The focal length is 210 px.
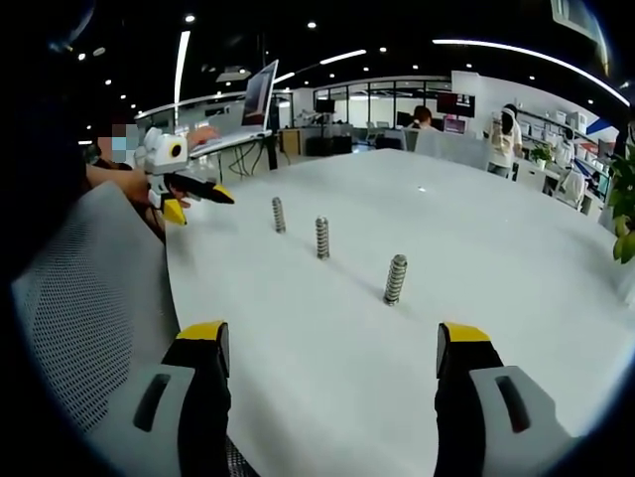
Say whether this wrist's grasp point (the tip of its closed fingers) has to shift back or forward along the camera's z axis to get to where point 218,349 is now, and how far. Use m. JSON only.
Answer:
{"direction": "back", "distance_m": 0.061}

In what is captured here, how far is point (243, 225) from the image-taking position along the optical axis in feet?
1.25

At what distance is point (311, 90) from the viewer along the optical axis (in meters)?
5.17

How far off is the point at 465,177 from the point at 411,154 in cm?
47.5

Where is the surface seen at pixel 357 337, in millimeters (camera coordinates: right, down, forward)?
(29, 95, 175)

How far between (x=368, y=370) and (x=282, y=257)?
7.43 inches

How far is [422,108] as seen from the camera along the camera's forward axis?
1880 mm

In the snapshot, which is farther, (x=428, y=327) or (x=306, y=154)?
(x=306, y=154)

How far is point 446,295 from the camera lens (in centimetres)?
20.6

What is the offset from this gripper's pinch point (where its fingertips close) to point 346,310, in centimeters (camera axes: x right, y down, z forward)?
(1.8, 1.7, 7.8)

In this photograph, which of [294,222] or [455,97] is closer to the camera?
[294,222]

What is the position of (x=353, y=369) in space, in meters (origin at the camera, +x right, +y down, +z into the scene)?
(0.023, 0.112, 0.146)

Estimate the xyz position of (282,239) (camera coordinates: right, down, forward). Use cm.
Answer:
(-6.8, 1.0, 32.7)

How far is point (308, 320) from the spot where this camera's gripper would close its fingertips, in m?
0.08

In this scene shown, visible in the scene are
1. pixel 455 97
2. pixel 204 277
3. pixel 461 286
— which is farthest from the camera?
pixel 455 97

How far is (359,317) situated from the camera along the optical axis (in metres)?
0.20

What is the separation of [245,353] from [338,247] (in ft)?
0.63

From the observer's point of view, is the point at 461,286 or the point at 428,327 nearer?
the point at 428,327

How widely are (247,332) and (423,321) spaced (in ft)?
0.57

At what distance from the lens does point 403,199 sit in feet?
1.52

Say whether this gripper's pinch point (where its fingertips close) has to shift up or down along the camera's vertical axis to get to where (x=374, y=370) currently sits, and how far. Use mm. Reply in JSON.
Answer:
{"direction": "down", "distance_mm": 51}

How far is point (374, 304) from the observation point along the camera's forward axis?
0.21 meters

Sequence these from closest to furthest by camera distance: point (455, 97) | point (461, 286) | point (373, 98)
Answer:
point (461, 286)
point (455, 97)
point (373, 98)

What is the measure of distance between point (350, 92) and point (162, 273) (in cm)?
628.6

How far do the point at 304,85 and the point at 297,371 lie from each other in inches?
264.81

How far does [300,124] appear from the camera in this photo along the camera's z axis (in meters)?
5.21

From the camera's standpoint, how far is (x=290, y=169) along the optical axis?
0.76 metres
